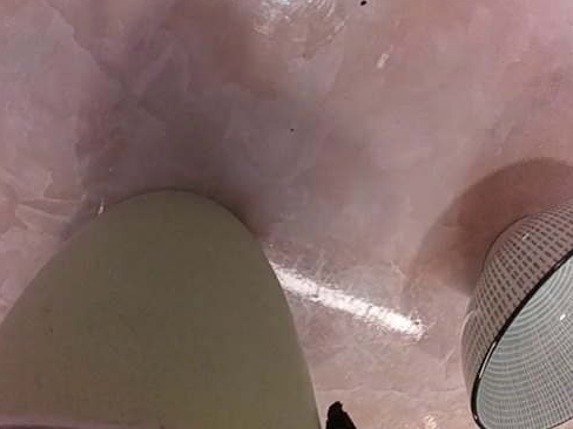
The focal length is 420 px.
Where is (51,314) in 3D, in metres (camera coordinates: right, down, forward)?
(-0.043, 0.018, 0.066)

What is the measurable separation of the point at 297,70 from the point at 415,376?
0.161 m

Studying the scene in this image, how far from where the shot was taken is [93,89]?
0.395 feet

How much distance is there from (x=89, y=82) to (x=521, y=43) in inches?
5.95

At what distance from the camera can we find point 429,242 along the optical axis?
0.525 feet

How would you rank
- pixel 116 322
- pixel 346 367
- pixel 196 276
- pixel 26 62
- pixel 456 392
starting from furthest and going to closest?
pixel 456 392 > pixel 346 367 > pixel 26 62 > pixel 196 276 > pixel 116 322

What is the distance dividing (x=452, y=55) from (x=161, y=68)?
96 mm

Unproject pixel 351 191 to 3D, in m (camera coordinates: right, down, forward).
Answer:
(0.023, -0.008, 0.147)

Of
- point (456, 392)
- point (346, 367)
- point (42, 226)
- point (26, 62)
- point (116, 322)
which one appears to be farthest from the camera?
point (456, 392)

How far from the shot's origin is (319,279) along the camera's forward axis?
0.162 meters

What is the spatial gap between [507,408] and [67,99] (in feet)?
0.675

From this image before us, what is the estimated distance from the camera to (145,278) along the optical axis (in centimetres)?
7.9

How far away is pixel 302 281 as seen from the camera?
0.162 metres

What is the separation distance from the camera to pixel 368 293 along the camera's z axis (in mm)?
168

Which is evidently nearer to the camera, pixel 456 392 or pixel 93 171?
pixel 93 171

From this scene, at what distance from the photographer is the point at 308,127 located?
0.134 metres

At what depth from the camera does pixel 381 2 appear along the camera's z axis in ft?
0.387

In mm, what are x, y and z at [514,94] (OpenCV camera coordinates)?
(86, -45, 136)

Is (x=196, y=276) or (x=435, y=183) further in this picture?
(x=435, y=183)

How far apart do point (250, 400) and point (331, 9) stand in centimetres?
11.1

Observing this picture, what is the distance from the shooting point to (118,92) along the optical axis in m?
0.122

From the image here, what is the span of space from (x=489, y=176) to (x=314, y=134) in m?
0.073

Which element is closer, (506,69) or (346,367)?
(506,69)
